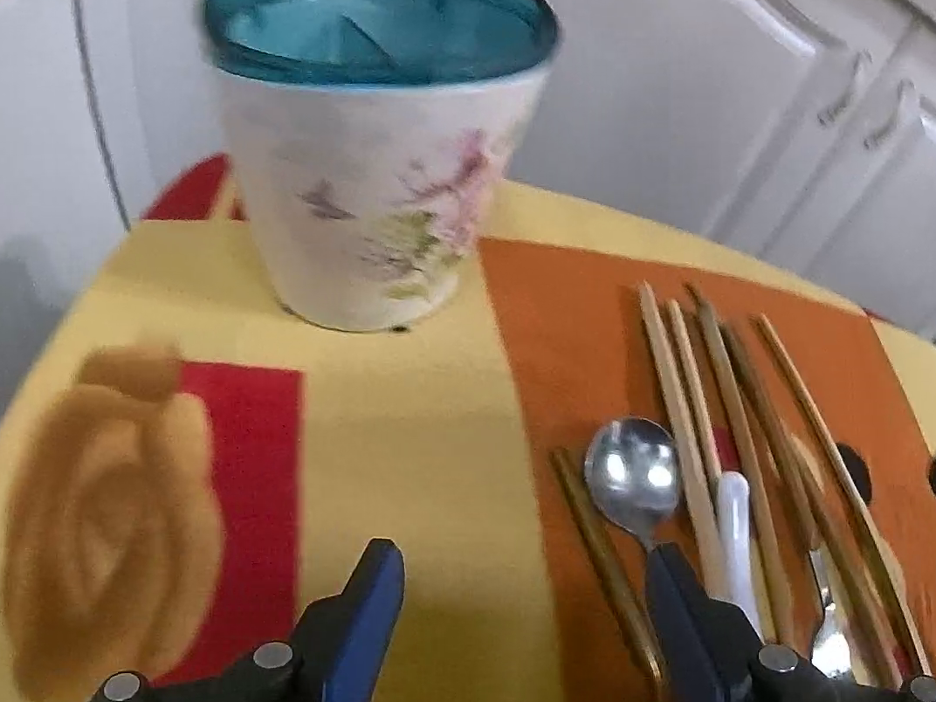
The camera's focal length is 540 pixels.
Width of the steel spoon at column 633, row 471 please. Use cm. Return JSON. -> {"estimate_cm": 3.8}
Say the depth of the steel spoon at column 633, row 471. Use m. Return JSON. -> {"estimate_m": 0.182}
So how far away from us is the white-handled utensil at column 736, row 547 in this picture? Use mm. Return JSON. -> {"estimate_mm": 184}
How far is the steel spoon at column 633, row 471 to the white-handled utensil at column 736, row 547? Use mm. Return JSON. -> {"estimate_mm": 50}
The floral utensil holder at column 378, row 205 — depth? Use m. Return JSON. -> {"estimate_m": 0.144}
